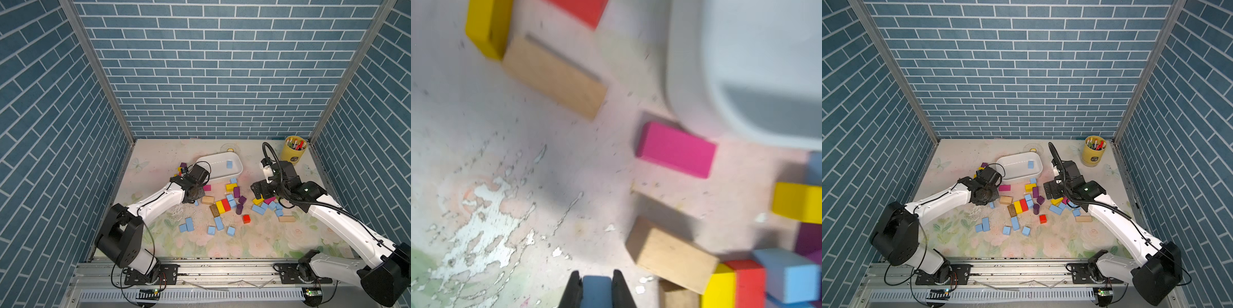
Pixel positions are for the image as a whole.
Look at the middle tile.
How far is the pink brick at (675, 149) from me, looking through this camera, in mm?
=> Roughly 147 mm
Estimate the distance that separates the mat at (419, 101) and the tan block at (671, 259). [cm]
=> Roughly 21.2 cm
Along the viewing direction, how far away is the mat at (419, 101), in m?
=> Roughly 0.135 m
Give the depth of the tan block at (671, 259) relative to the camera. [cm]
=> Roughly 14.0 cm
